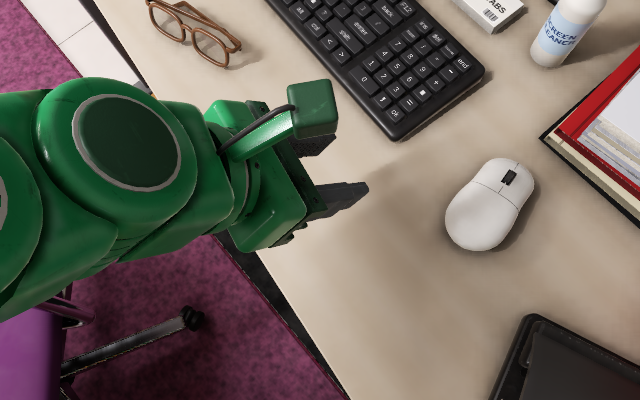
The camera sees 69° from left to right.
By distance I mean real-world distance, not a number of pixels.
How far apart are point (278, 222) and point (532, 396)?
25.9cm

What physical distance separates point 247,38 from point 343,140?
18.1 cm

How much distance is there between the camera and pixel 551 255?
18.57 inches

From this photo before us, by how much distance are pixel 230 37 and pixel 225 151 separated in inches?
12.82

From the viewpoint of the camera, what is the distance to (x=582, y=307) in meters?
0.46

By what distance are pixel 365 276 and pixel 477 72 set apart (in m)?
0.26

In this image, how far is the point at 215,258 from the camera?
1225 millimetres

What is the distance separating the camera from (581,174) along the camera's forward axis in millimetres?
495

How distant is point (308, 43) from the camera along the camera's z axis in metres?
0.55

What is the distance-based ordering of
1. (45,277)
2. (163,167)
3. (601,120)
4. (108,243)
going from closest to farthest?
1. (45,277)
2. (108,243)
3. (163,167)
4. (601,120)

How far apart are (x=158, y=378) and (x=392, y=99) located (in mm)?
961

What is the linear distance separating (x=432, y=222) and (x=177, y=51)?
367 mm

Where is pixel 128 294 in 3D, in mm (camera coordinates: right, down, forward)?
(-499, 246, 1207)

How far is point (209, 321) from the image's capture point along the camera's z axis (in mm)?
1177

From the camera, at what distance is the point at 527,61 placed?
1.771 ft

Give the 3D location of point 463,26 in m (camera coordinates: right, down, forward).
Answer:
(0.173, -0.209, 0.558)

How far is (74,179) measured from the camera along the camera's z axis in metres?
0.18

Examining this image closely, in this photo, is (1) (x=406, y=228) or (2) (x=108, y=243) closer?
(2) (x=108, y=243)

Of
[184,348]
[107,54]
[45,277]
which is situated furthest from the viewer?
[107,54]

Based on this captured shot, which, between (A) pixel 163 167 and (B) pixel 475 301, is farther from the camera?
(B) pixel 475 301

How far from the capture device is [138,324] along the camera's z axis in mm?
1183

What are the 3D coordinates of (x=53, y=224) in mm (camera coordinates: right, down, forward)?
(-98, 9, 170)

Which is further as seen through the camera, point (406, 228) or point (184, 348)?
point (184, 348)
